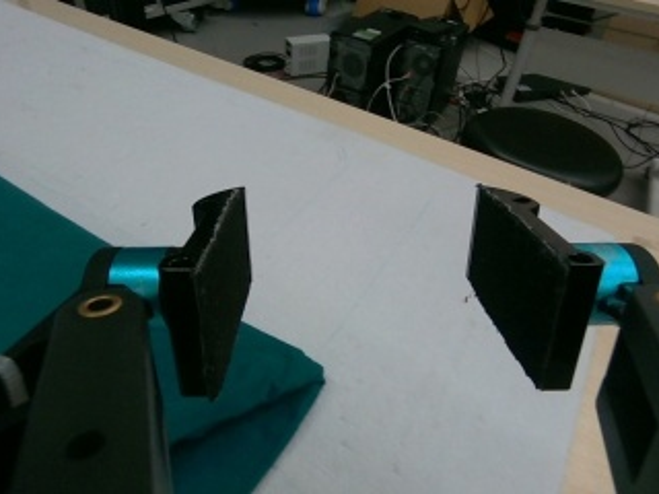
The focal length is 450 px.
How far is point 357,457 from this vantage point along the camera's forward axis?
0.645ft

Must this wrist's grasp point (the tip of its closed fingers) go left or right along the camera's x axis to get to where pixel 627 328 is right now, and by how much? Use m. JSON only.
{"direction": "right", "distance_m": 0.041}

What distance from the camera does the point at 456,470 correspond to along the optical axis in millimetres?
196

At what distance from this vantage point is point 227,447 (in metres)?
0.19

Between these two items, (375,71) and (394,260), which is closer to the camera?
(394,260)

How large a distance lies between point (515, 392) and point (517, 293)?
15.9 cm

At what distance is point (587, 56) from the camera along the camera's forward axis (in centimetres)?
148.0

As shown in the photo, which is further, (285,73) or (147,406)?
(285,73)

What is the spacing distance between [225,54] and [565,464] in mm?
2280

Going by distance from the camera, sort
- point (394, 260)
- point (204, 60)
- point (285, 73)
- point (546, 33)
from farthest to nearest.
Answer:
point (285, 73)
point (546, 33)
point (204, 60)
point (394, 260)

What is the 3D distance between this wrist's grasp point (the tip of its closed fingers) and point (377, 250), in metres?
0.18

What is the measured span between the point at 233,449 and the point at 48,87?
39.7 cm

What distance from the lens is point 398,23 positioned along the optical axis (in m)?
1.62

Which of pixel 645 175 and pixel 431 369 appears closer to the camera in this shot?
pixel 431 369

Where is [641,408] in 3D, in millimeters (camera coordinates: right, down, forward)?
(46, 24, 66)

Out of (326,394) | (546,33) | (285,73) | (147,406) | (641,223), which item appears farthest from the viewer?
(285,73)

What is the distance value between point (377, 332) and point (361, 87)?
58.01 inches

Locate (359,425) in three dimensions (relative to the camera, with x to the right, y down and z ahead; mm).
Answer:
(14, 82, 207)

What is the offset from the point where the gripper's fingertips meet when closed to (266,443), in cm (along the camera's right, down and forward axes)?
(-3.5, 8.0, 8.3)

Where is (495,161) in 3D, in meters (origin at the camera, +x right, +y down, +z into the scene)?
(0.154, -0.080, 0.418)

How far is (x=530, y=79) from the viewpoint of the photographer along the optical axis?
2038mm

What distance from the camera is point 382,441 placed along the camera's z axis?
0.20m

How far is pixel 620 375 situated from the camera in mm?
73

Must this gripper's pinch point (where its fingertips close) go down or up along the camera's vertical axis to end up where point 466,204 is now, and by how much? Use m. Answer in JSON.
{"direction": "up", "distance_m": 0.038}

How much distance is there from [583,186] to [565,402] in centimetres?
69.6

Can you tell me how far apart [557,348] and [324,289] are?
18.8 cm

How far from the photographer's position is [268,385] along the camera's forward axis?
211mm
